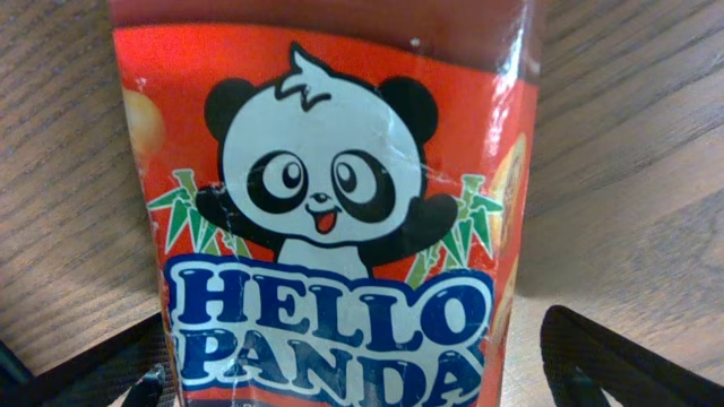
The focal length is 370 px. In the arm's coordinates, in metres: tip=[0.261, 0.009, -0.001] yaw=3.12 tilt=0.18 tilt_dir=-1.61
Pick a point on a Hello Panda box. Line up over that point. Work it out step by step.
Hello Panda box: pixel (330, 114)
Where the gripper would land: (358, 309)
Gap right in the picture ≈ -0.003 m
Gap up in the picture ≈ 0.057 m
Picture right, in the arm's axes = (cos(yaw), sin(yaw)) = (cos(3.12), sin(3.12)) = (-1.000, 0.022)
Picture up, in the arm's axes = (-sin(yaw), cos(yaw)) = (-0.022, -1.000)
Move = gap right × picture right + gap up × picture up = -0.003 × (-1.000, 0.022) + 0.057 × (-0.022, -1.000) = (0.002, -0.057) m
Goal = tip + move = (0.261, 0.009) + (0.002, -0.057) = (0.263, -0.048) m
Length of the move = √(0.002² + (-0.057)²) = 0.057 m
Lined up already (within 0.02 m)? 0.057 ≥ 0.02, so no
